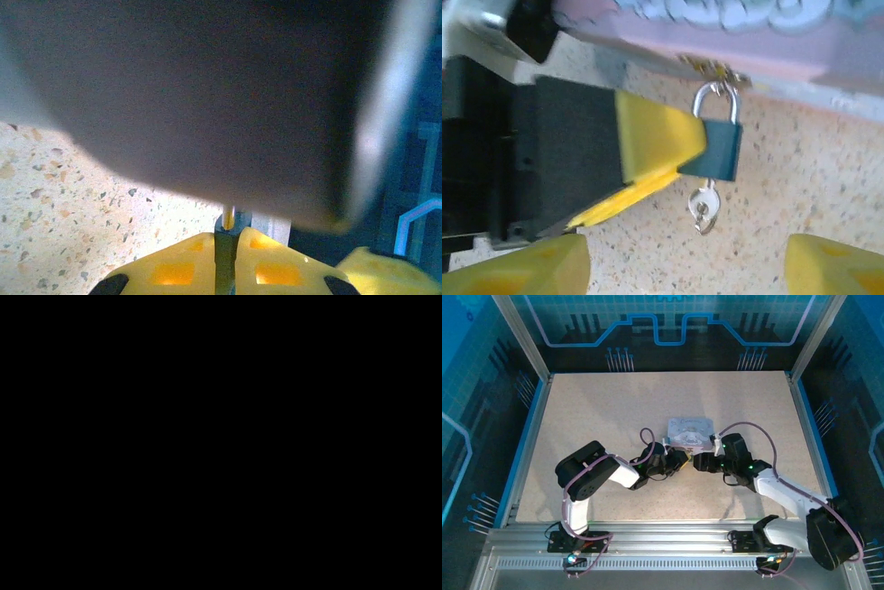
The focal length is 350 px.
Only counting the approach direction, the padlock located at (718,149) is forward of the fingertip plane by 5.8 cm.
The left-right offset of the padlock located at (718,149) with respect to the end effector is 1.4 cm right.
